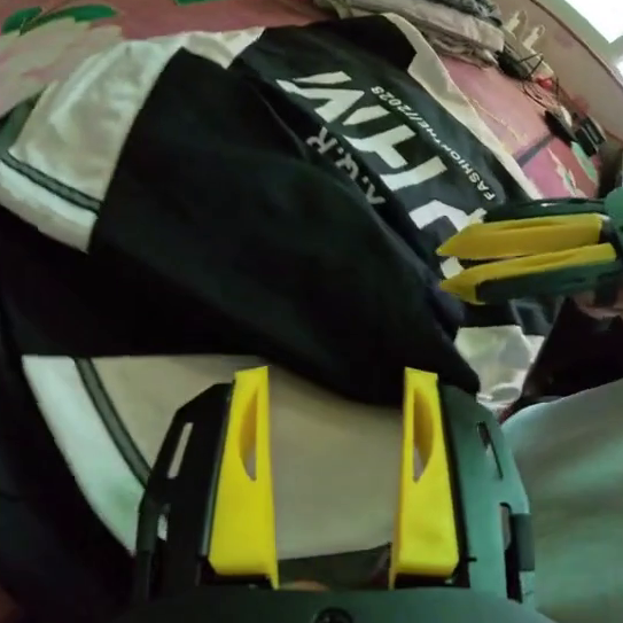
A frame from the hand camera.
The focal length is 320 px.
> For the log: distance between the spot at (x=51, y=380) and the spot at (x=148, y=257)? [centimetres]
9.1 cm
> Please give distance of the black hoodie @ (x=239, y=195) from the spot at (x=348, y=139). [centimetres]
17.6 cm
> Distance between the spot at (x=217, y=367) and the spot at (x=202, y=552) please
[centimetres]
14.3 cm
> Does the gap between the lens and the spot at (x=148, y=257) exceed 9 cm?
Yes
